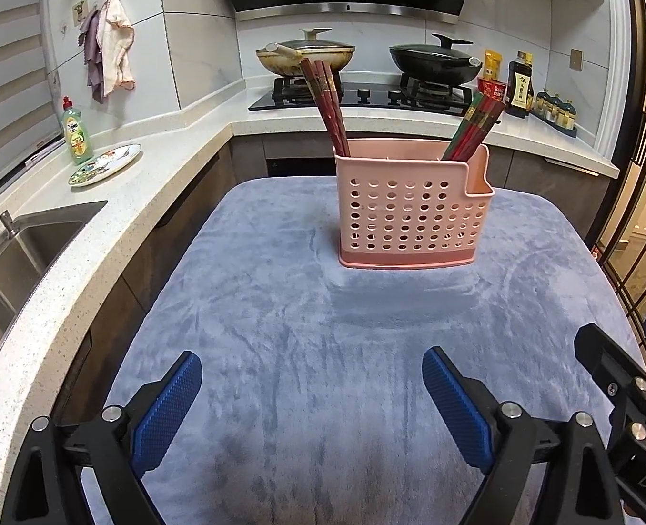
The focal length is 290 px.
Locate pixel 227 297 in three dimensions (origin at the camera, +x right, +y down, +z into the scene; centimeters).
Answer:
(-11.6, 4.2, 34.0)

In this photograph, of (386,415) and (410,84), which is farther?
(410,84)

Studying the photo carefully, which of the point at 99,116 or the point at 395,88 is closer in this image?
the point at 99,116

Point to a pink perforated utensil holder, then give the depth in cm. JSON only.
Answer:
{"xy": [411, 212], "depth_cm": 30.6}

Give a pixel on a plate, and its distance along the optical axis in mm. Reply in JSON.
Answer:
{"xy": [105, 163], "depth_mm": 541}

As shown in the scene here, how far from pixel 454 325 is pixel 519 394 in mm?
108

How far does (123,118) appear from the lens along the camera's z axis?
0.66 meters

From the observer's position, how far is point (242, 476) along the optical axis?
0.624 ft

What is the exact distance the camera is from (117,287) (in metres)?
0.34

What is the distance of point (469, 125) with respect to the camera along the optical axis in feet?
0.85

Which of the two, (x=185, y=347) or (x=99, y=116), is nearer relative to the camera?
(x=185, y=347)

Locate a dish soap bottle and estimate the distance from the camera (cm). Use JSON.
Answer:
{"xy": [76, 131], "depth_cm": 56.4}

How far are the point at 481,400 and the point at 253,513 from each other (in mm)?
211

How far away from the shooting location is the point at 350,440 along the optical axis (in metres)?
0.21

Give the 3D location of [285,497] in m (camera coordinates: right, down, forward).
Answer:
(-0.028, 0.189, 0.178)

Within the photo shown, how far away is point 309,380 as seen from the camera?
0.852 feet

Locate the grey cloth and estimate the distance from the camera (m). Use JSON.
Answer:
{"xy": [308, 339], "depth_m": 0.294}

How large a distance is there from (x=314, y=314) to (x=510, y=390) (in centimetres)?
22.8

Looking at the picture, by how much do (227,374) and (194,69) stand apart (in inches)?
34.00

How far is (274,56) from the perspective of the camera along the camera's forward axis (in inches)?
27.54

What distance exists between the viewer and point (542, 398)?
0.696ft
